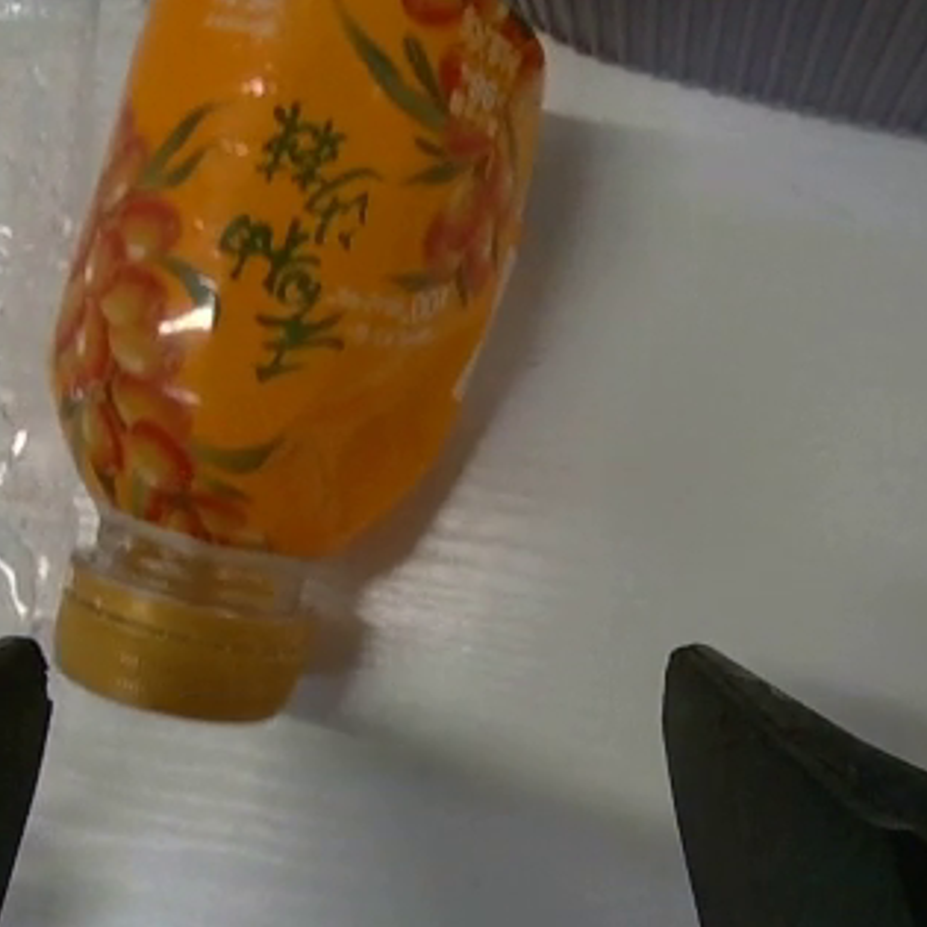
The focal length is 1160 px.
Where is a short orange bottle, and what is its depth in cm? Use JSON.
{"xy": [298, 239], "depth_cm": 15.8}
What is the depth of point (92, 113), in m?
0.229
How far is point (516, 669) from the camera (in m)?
0.203
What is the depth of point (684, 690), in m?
0.139
